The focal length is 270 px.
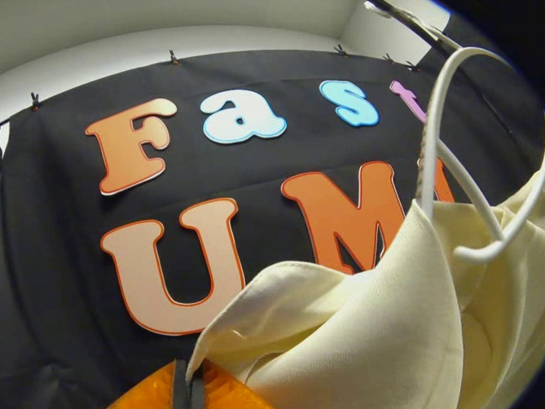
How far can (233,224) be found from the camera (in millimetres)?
562

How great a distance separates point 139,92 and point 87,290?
69.2cm

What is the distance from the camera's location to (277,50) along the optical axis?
800 millimetres

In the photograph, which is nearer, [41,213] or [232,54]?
[41,213]

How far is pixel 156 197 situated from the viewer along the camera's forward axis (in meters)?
0.562

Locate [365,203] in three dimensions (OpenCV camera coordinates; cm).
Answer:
(22.8, -1.0, 60.8)

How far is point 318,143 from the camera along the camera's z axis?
2.173 feet

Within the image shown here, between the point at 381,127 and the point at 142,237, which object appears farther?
the point at 381,127

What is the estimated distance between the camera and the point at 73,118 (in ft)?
2.020

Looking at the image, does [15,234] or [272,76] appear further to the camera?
[272,76]

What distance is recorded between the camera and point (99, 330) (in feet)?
1.515

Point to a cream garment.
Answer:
(382, 352)

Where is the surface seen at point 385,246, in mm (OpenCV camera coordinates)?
(280, 99, 584)

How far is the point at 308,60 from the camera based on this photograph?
0.778 metres

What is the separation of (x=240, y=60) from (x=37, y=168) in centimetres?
78.9

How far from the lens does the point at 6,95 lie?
628 mm

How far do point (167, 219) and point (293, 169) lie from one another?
32.6 centimetres

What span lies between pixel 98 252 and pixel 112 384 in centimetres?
40.5
